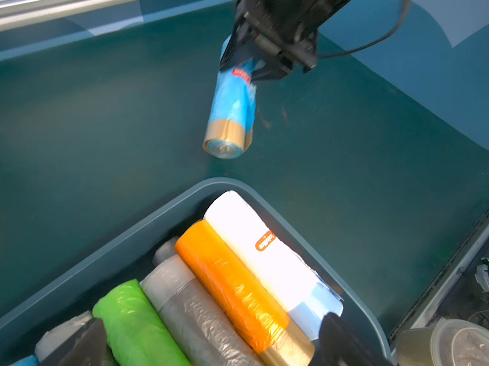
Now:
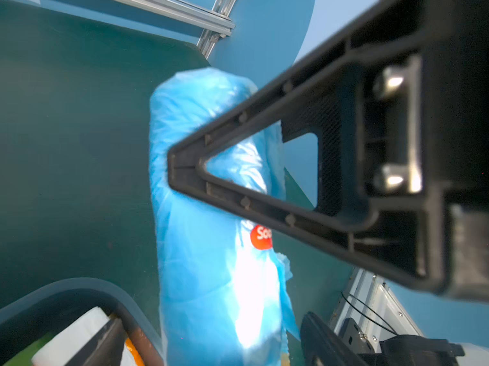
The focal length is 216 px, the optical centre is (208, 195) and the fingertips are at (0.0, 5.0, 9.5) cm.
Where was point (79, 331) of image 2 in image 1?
[227, 203]
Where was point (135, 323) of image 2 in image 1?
[259, 205]
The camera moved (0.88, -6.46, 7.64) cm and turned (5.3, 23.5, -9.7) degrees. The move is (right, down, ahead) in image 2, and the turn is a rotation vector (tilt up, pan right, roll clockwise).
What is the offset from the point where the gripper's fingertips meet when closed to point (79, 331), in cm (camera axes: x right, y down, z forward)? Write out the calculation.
Same point in image 1: (227, 203)
Lens distortion: small
Without the rotation = (227, 203) rotated by (-5.3, -23.5, 9.7) degrees = (132, 220)
Disparity in y = 220 − 331 = -111 px
Pixels from centre = 220 − 195 = 25 px
Depth = (focal length × move down − pixels from centre × move ahead) ÷ disparity = (216 × (-6.46) − 25 × 7.64) ÷ (-111) = (-1395.36 − 191) ÷ (-111) = -1586.36 ÷ (-111) = 14.3 cm
Right of the camera ≈ -8.6 cm
Down from the camera ≈ 8.4 cm
Offset = (right, down, depth) − fingertips = (-8.6, 8.4, 14.3) − (0.0, 5.0, 9.5) = (-8.6, 3.4, 4.8) cm
Is that point where the fingertips would close? no
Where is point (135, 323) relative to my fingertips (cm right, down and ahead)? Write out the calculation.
Same point in image 1: (259, 205)
Lens distortion: small, but non-square pixels can throw off triangulation
Estimated depth ≈ 16.6 cm
Right of the camera ≈ -5.6 cm
Down from the camera ≈ 9.2 cm
Offset = (right, down, depth) − fingertips = (-5.6, 9.2, 16.6) − (0.0, 5.0, 9.5) = (-5.6, 4.2, 7.1) cm
Is that point where the fingertips would close? no
